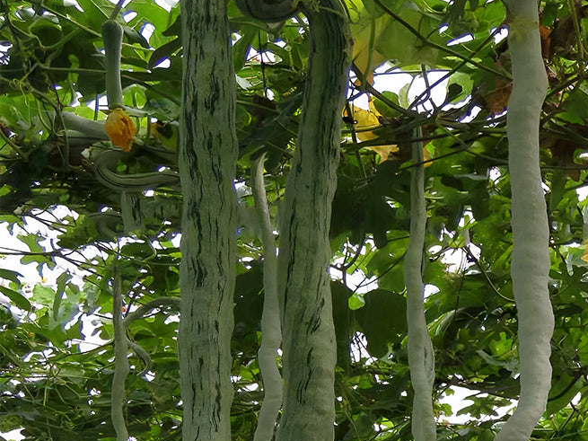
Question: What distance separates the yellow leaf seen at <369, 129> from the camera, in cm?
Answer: 226.9 cm.

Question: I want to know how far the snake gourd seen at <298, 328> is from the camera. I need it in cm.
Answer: 172.1 cm.

